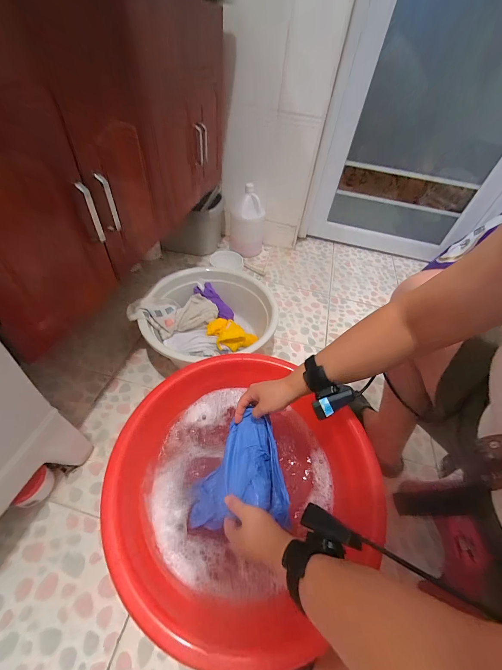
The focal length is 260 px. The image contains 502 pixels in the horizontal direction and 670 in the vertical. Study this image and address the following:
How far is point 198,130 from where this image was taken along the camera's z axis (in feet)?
2.41

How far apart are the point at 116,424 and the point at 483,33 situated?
6.284ft

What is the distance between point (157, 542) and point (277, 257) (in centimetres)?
105.7

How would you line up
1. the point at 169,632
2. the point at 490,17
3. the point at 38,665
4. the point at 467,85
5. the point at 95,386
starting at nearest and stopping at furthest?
1. the point at 169,632
2. the point at 38,665
3. the point at 95,386
4. the point at 490,17
5. the point at 467,85

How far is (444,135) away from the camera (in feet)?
4.26

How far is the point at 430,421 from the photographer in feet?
1.56

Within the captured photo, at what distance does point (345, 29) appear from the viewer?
2.426 ft

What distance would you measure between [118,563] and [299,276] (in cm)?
100.6

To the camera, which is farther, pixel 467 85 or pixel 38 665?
pixel 467 85

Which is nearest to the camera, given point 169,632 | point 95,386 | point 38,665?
point 169,632

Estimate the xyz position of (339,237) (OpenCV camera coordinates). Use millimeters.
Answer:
(420, -461, 1238)

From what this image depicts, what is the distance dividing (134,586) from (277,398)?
333 mm

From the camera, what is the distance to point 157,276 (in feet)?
3.40

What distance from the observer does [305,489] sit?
0.54 metres

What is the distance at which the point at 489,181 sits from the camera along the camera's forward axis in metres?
1.00

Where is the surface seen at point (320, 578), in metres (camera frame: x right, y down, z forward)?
(0.070, 0.243, 0.260)

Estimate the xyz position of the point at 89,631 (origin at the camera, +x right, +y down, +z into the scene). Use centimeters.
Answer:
(-27.2, 49.7, 43.8)

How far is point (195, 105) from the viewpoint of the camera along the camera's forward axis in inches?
27.97

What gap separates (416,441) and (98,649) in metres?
0.79

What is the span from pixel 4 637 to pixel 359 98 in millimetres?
1607

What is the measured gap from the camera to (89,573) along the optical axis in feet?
1.58

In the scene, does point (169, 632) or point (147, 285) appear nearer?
point (169, 632)

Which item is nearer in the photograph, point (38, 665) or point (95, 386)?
point (38, 665)
